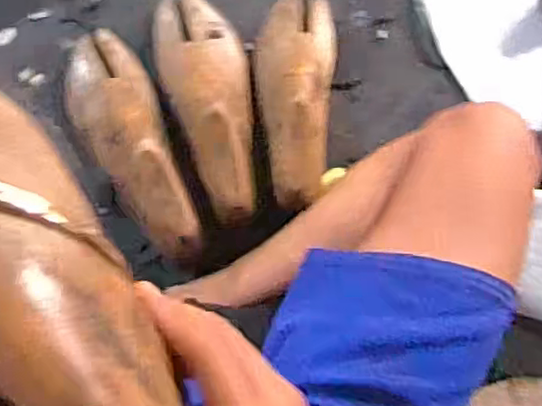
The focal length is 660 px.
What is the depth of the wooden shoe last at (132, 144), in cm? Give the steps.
Edges: (78, 38), (190, 262)
Real size ≈ 23.6 cm
Size in the image = √((190 - 78)² + (262 - 38)²) = 250 px
Depth = focal length · real size / size in the image = 660 · 23.6 / 250 = 62.3 cm
